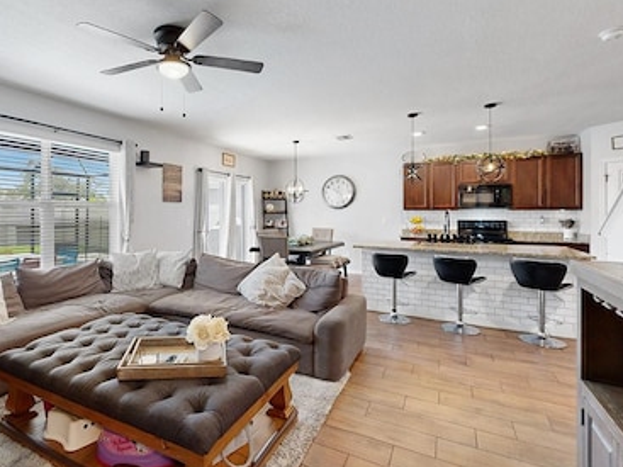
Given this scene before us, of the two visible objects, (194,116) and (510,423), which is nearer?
(510,423)

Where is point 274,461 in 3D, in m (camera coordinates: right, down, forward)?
(-0.22, 1.16, 1.95)

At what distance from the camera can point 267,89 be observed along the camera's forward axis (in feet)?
11.5

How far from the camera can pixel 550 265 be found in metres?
3.85

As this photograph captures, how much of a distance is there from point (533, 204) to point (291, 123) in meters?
4.14

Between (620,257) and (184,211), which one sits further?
(184,211)

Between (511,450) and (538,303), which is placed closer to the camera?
(511,450)

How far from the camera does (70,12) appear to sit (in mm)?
1902

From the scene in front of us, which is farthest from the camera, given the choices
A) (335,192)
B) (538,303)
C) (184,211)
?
(335,192)

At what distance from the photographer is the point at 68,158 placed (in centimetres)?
363

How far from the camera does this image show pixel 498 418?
2.64 meters

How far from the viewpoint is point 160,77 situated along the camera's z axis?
303 cm

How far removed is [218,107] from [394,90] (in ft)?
6.25

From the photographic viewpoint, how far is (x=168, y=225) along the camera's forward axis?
518 centimetres

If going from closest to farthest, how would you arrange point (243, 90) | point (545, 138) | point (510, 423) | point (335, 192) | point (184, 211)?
point (510, 423), point (243, 90), point (184, 211), point (545, 138), point (335, 192)

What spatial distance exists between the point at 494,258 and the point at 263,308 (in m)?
2.73

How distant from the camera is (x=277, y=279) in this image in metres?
3.38

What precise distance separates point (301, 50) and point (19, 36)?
2001 millimetres

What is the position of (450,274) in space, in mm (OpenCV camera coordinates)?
(1349, 395, 4168)

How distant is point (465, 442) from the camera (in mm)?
2346

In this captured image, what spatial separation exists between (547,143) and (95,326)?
279 inches

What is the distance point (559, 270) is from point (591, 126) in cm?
317

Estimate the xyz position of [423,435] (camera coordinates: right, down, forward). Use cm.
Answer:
(59, 115, 236)
